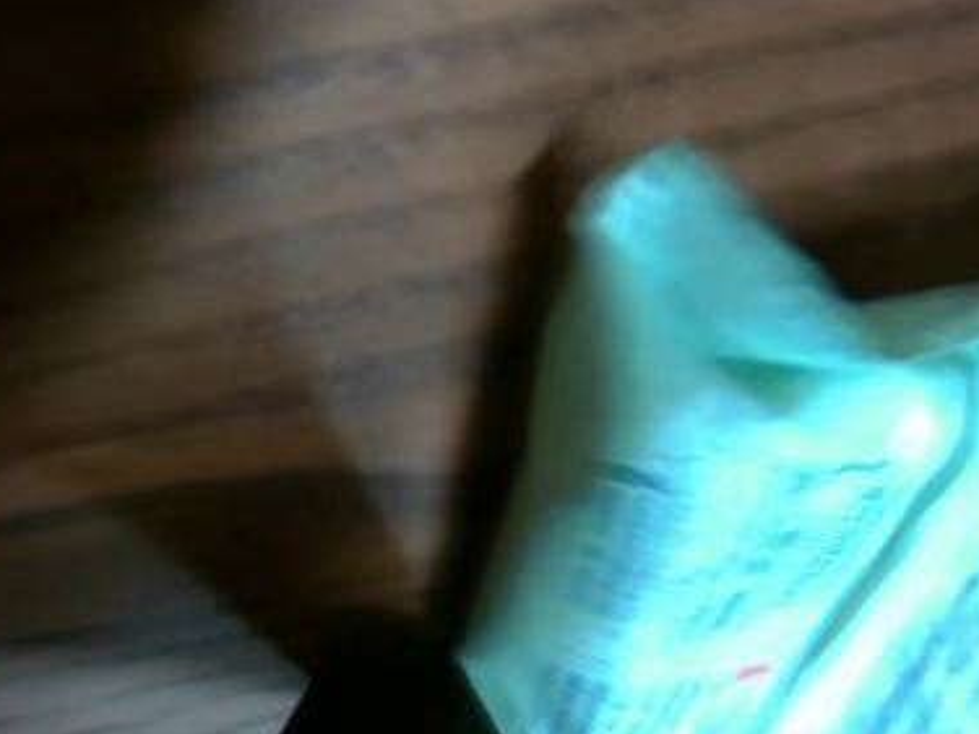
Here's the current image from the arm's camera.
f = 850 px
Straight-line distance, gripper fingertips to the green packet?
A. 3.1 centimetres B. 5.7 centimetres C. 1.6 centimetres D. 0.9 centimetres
B
